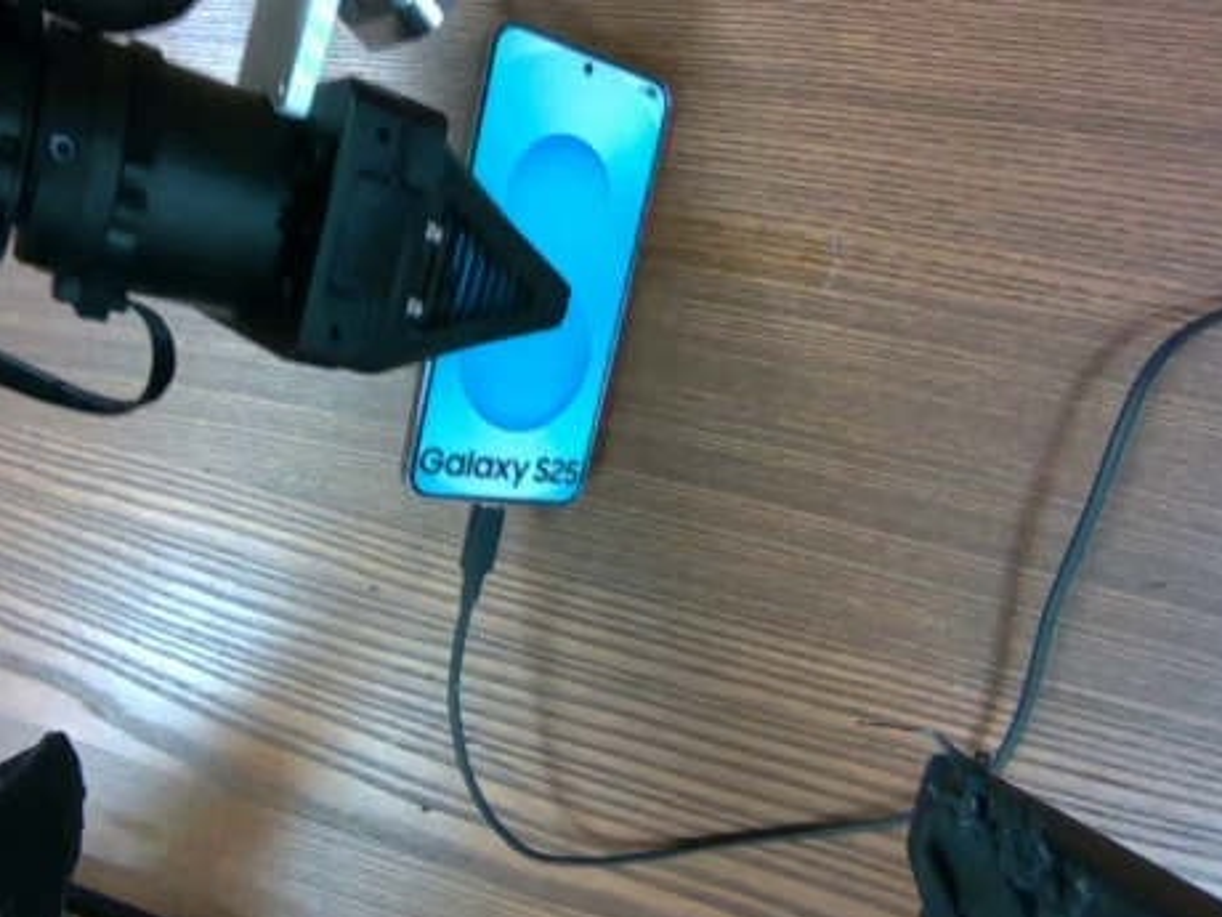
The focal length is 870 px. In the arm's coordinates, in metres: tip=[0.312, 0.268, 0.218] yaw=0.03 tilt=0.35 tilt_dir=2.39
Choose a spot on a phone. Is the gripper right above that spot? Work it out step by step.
Phone: pixel (569, 136)
Where the gripper would land: (663, 463)
Offset right in the picture ≈ -0.032 m
Offset up in the picture ≈ 0.109 m
Picture right, in the arm's axes = (cos(yaw), sin(yaw)) = (cos(0.03), sin(0.03)) = (1.000, 0.030)
Picture up, in the arm's axes = (-sin(yaw), cos(yaw)) = (-0.030, 1.000)
Move = offset right · picture right + offset up · picture up = -0.032 · (1.000, 0.030) + 0.109 · (-0.030, 1.000) = (-0.035, 0.108) m
Target = tip + move = (0.312, 0.268) + (-0.035, 0.108) = (0.277, 0.376) m
Length of the move = √((-0.035)² + 0.108²) = 0.114 m
Lined up (within 0.02 m)? 0.114 ≥ 0.02, so no
